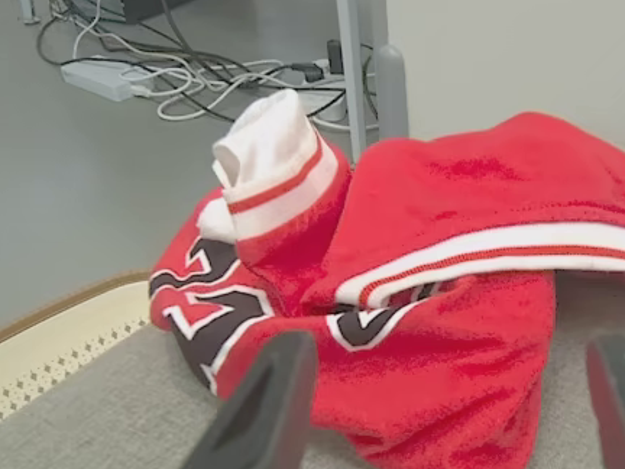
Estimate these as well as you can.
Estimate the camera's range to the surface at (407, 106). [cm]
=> I'd estimate 90.6 cm.
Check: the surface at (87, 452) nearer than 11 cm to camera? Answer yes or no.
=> No.
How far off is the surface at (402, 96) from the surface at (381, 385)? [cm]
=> Straight line: 74.7 cm.
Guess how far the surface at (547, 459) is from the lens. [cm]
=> Its depth is about 19.9 cm.
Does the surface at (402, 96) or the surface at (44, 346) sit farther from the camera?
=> The surface at (402, 96) is deeper.
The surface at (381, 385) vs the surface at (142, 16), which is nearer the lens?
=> The surface at (381, 385), by the look of it.
